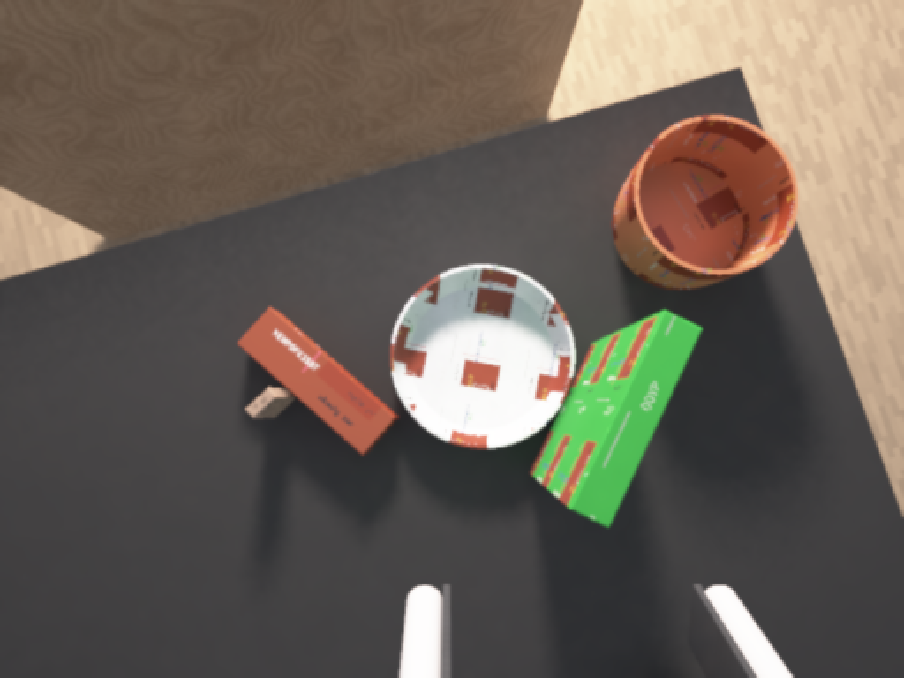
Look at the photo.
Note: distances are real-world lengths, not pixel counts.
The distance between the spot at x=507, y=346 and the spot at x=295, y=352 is 16.6 cm.
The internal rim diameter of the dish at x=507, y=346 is 13.7 cm.
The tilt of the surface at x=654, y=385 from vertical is 90 deg.
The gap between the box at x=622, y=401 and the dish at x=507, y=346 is 0.5 cm.
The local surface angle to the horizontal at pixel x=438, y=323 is 0 deg.
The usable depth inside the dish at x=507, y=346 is 2.2 cm.
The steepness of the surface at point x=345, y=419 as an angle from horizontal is 0 deg.
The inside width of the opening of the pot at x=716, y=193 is 10.9 cm.
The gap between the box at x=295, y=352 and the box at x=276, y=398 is 0.4 cm.
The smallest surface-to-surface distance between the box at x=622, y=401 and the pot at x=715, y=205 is 6.2 cm.
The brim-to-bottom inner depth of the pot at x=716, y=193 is 7.5 cm.
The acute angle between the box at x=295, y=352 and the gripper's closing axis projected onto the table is 41 deg.
